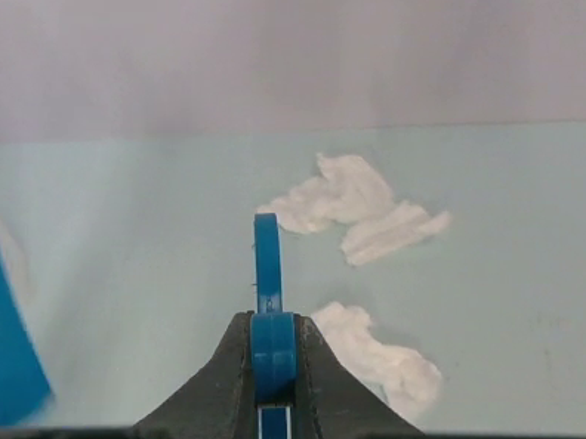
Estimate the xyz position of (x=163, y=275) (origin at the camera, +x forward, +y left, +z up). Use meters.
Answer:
(0.572, 0.129, -0.056)

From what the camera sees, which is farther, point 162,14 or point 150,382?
point 162,14

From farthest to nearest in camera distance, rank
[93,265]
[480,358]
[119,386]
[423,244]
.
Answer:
[93,265], [423,244], [119,386], [480,358]

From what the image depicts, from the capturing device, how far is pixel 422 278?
1.720 feet

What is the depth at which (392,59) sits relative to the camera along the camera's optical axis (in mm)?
574

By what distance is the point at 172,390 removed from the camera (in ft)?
1.62

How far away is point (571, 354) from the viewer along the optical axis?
460 millimetres

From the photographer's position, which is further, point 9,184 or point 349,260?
point 9,184

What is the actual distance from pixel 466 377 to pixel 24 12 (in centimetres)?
53.7

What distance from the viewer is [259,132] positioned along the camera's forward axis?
2.204ft

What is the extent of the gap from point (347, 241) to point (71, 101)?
359mm

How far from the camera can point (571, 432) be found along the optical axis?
424 millimetres

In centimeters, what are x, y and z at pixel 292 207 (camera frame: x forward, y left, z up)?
(59.5, 0.1, 1.1)

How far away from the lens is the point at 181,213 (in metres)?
0.62

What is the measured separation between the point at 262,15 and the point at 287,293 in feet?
0.85

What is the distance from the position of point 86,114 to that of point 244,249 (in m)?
0.27

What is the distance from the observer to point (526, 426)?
431mm
